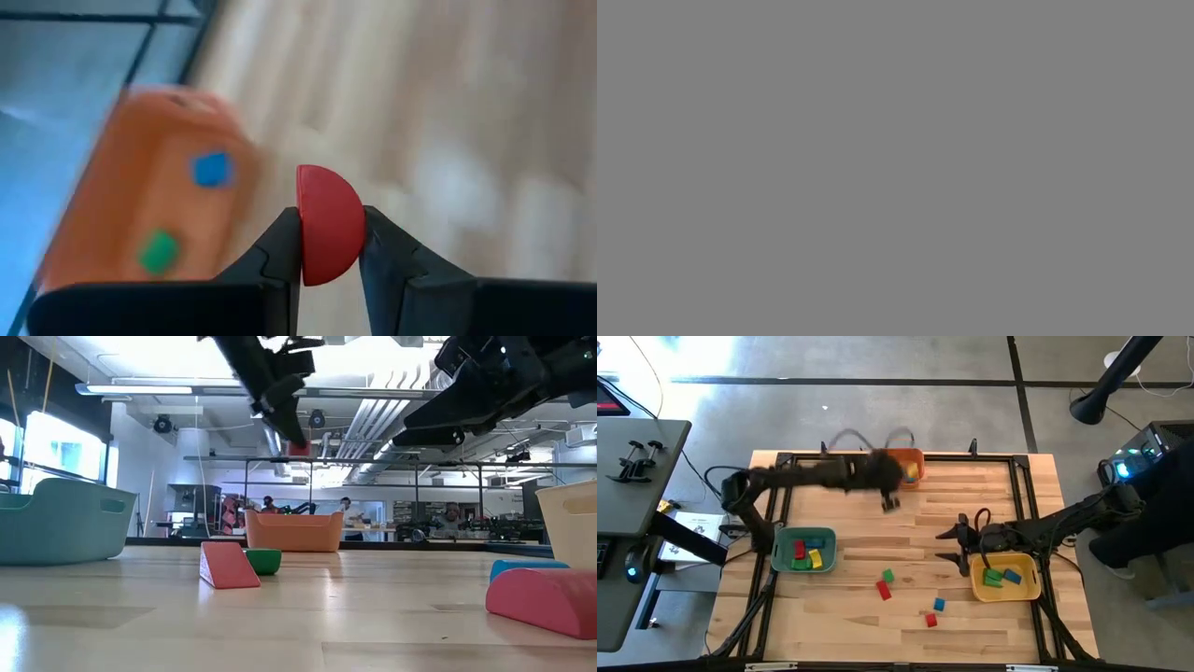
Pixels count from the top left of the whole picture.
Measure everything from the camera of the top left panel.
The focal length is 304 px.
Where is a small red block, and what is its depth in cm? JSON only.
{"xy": [328, 224], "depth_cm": 9.2}
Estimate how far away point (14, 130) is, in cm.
199.2
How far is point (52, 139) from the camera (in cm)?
184.6
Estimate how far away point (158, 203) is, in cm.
33.0
